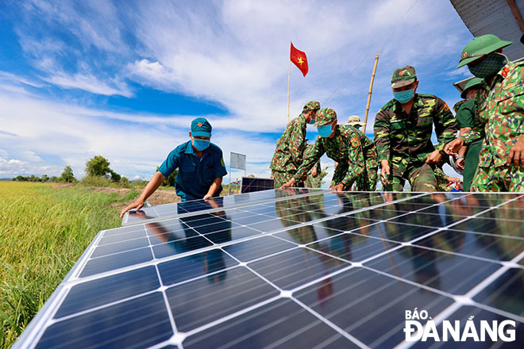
The green boonie hat at (481, 47) sits 4.0 feet from the camera.
Point (443, 131) sits 5.2 feet from the camera.
Point (189, 159) sits 6.0 feet from the camera.
Point (408, 128) sits 5.2 feet from the camera.
Point (425, 119) sits 5.0 feet from the camera.
Taking depth into account, point (408, 128) and the green boonie hat at (481, 47) are 1.7 feet apart.
The actual distance between point (189, 159) and point (443, 131) is close to 5.4 feet.
